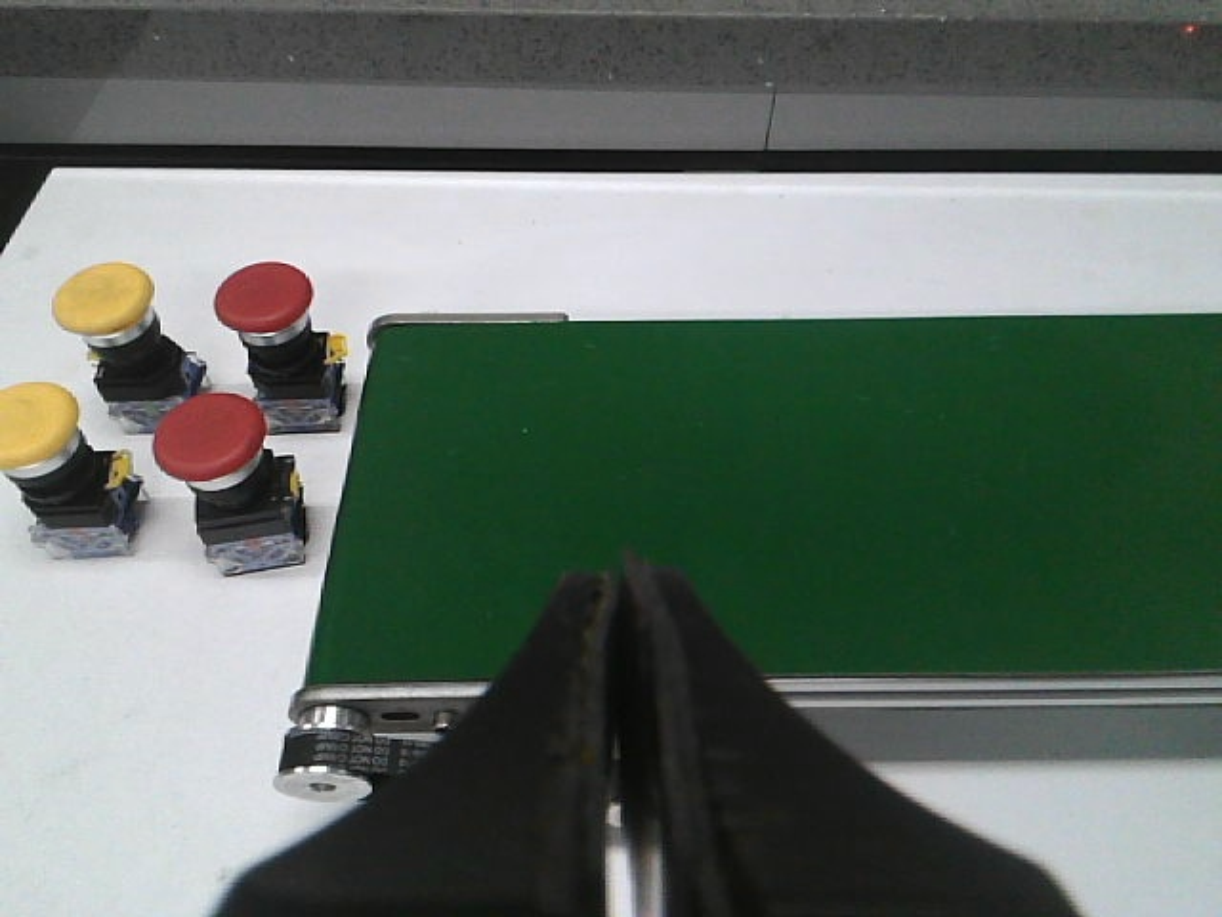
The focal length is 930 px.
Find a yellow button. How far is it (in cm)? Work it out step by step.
Position in the image: (104, 300)
Endpoints: (54, 298), (151, 298)
Size in the image = 151 − 54 = 97 px
Physical size ≈ 3.7 cm
Distance from the camera = focal length × physical size / size in the image = 930 × 3.7 / 97 = 35.5 cm
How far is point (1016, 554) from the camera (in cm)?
30.7
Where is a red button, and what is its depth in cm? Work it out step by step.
Position in the image: (264, 297)
Endpoints: (214, 298), (310, 298)
Size in the image = 310 − 214 = 96 px
Physical size ≈ 3.7 cm
Distance from the camera = focal length × physical size / size in the image = 930 × 3.7 / 96 = 35.8 cm
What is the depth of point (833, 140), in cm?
53.4
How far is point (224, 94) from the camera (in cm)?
51.2
